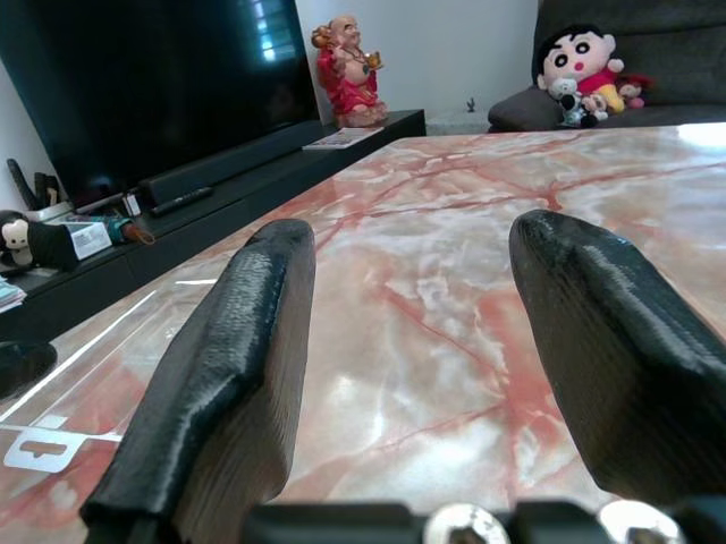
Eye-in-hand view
### Is point (437, 342) out past 10 cm from the camera?
[1] No
[2] Yes
2

### Calculate the distance from point (555, 166) to point (102, 441).
[1] 75.8 cm
[2] 52.2 cm
2

### Depth-wise, how much farther is point (555, 166) than point (401, 483)?
[1] 20.1 cm
[2] 33.9 cm
2

### Which lies at a shorter distance from the camera: point (306, 270) or point (102, 441)?
[1] point (102, 441)
[2] point (306, 270)
2

### In this picture, how far from the camera is point (117, 246)?
[1] 101.3 cm
[2] 444.7 cm
[3] 271.5 cm
[4] 165.8 cm
1

